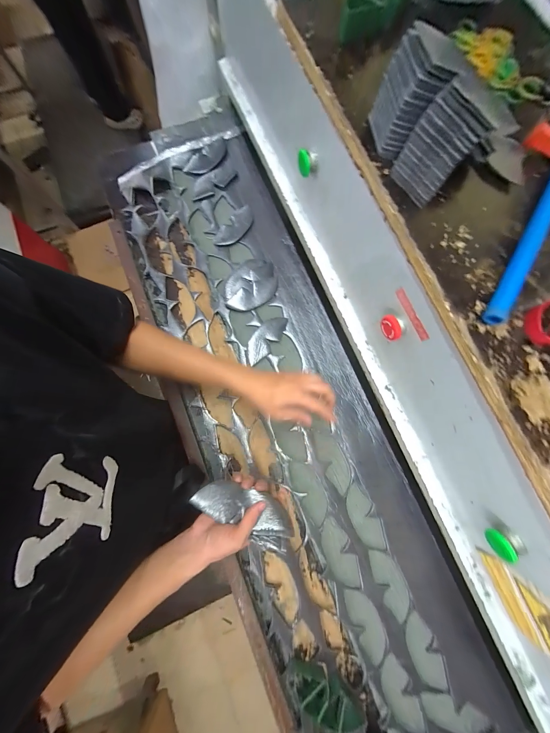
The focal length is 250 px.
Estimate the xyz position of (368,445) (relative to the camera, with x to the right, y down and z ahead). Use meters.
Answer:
(0.208, 0.175, 0.558)

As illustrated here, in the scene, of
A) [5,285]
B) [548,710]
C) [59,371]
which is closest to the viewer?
[5,285]

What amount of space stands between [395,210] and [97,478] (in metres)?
0.464

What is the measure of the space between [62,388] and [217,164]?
0.790 meters

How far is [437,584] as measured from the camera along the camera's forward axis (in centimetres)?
50.3

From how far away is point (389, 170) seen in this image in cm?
32.0

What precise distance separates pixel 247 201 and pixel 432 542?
3.024 ft

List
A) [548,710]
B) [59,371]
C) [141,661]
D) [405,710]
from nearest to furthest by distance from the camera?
[59,371] → [548,710] → [405,710] → [141,661]

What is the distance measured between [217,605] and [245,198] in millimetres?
1965

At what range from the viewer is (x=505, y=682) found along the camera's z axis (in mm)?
463

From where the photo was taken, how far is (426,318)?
32.9 centimetres

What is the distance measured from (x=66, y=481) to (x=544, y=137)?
26.68 inches

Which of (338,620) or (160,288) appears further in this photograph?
(160,288)

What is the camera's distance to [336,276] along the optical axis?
0.521 m

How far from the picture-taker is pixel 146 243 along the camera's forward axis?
669mm

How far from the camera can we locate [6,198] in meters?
1.691

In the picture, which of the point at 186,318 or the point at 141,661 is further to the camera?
the point at 141,661

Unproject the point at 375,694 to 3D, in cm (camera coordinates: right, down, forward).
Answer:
(19.1, 62.3, 47.7)

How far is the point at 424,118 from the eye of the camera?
26.6cm

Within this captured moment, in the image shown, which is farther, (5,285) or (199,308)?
(199,308)

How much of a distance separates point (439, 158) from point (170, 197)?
2.274 ft

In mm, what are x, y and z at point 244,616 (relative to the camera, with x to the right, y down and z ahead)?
(-57, 471, 472)

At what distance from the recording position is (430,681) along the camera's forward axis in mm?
484
